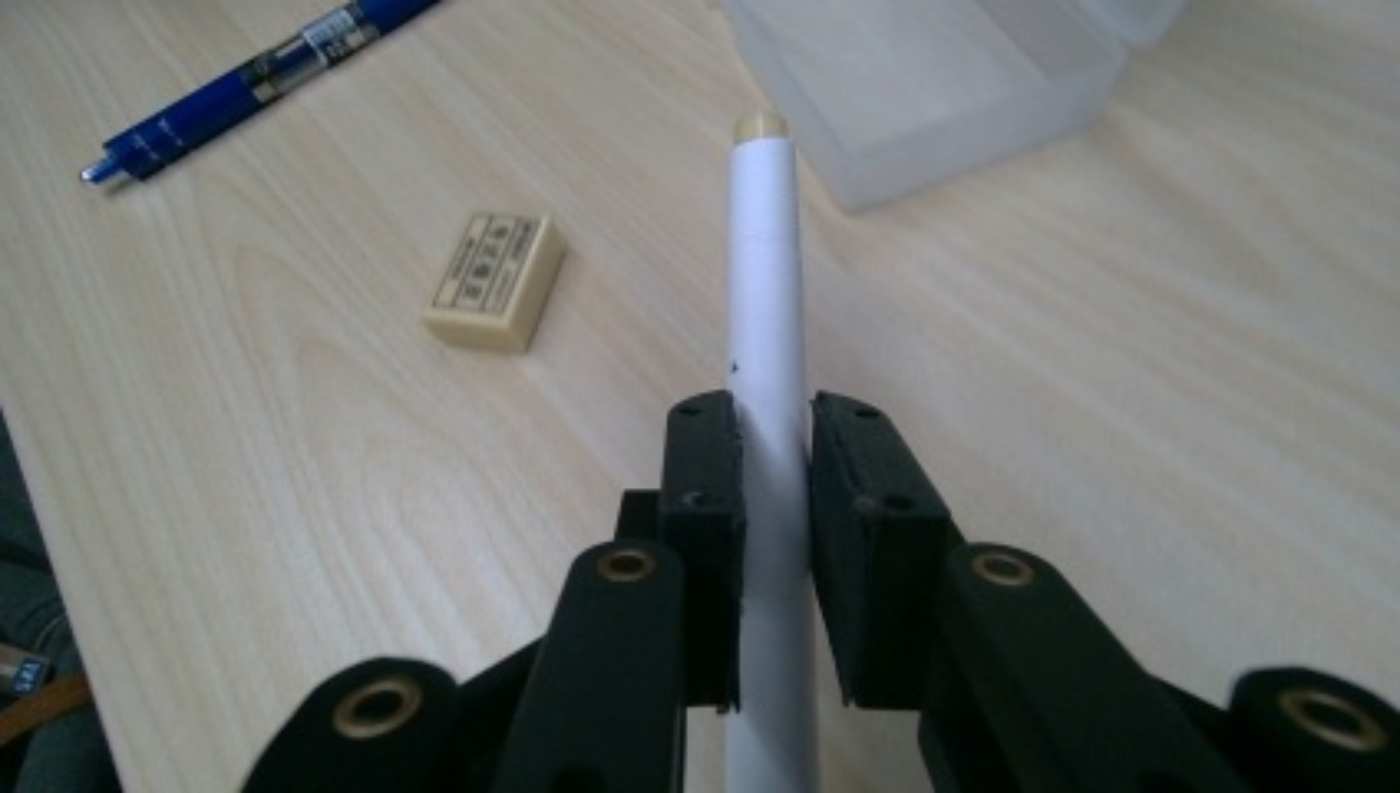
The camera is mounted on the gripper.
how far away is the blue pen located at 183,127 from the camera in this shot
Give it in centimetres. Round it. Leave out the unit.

21

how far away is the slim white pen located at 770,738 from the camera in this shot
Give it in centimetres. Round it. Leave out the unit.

8

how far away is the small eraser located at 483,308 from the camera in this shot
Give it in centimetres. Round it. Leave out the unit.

16

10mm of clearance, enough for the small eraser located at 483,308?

No

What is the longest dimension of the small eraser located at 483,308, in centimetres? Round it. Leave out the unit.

3

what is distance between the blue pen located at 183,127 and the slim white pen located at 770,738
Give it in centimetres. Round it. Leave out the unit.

24

